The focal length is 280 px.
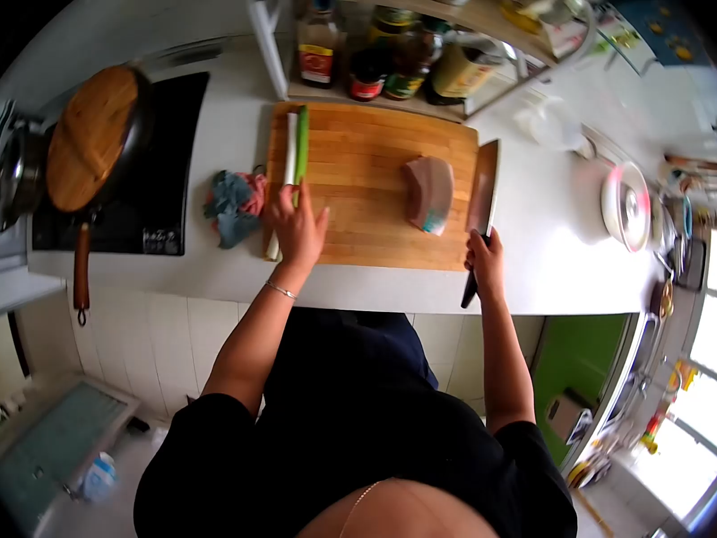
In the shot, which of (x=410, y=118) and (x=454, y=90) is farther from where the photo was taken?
(x=410, y=118)

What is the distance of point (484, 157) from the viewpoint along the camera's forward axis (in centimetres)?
44.8

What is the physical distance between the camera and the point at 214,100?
18.15 inches

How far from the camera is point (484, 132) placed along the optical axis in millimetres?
574

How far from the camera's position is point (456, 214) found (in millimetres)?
532

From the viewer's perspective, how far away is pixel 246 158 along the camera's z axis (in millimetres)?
490

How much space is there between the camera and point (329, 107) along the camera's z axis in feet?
1.523

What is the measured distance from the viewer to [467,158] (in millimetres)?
527

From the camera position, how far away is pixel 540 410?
113.8 centimetres

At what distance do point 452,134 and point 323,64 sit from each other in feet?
0.999

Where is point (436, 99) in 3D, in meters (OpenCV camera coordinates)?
(0.157, -0.341, 0.462)

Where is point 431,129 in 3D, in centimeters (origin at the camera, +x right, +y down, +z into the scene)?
(15.2, -29.1, 50.6)

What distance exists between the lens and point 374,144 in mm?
502

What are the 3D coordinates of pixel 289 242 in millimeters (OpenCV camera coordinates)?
(-106, -41, 416)

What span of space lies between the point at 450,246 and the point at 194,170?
0.562 metres

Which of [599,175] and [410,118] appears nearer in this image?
[410,118]

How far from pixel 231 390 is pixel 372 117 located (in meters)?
0.525

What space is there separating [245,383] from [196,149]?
47.8cm

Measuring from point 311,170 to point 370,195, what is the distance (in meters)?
0.123

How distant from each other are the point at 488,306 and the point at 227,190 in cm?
49.4

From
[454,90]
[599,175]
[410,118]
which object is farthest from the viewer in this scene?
[599,175]

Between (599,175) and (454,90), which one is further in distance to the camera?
(599,175)

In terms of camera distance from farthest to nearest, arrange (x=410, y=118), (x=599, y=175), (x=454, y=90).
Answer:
(x=599, y=175) > (x=410, y=118) > (x=454, y=90)
